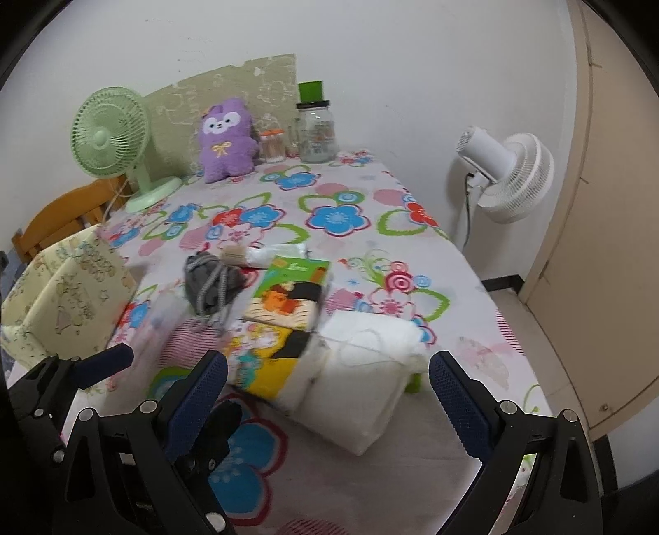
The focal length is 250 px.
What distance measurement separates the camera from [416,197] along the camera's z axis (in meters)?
0.75

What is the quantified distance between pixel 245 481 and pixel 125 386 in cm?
13.9

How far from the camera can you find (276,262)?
21.9cm

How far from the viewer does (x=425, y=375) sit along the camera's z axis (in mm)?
157

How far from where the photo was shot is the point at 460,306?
0.654ft

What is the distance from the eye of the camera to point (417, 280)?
227mm

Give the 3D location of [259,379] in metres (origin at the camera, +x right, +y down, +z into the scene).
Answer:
(-0.037, 0.053, 0.127)

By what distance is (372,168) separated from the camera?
46.4cm

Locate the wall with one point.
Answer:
(412, 61)

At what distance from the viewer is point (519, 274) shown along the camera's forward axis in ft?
3.50

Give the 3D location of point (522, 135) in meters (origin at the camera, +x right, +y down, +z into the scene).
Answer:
(0.536, -0.402, 0.451)

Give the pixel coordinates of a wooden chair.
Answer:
[61, 222]

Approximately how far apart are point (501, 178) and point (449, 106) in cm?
26.2

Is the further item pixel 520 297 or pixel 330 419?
pixel 520 297

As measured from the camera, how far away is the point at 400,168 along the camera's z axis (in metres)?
0.68

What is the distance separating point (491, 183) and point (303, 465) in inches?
28.64

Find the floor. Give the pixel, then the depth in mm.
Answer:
[531,317], 982 mm

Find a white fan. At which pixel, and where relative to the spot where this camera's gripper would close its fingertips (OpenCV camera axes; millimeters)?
(511,173), offset (468, -313, 347)

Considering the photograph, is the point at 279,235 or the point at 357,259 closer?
the point at 357,259

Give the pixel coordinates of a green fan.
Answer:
(109, 136)

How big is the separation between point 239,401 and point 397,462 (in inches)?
4.31

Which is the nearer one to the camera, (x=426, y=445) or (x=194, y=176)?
(x=426, y=445)

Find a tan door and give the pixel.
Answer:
[609,205]
